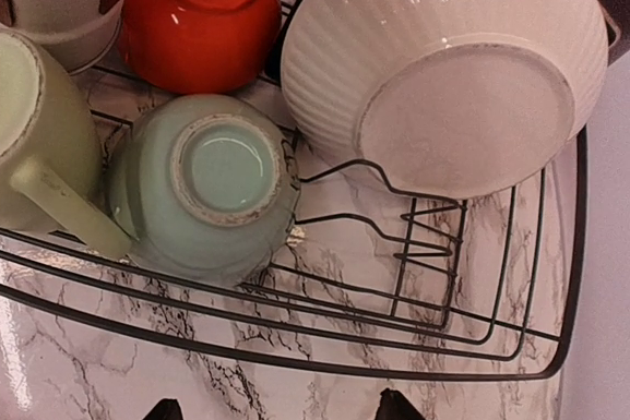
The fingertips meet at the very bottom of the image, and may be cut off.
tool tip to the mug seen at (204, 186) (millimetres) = 106
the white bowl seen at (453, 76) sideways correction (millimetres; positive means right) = 78
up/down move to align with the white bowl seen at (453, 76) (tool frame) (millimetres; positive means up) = 83
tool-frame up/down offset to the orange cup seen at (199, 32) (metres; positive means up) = 0.100
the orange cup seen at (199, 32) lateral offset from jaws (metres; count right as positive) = -0.042
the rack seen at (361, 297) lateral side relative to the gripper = right
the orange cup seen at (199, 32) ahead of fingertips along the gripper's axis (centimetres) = 15.0
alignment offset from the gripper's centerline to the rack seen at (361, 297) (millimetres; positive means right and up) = (65, -81)
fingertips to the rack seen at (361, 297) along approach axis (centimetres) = 15.9
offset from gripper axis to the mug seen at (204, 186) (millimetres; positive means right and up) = (-33, 29)
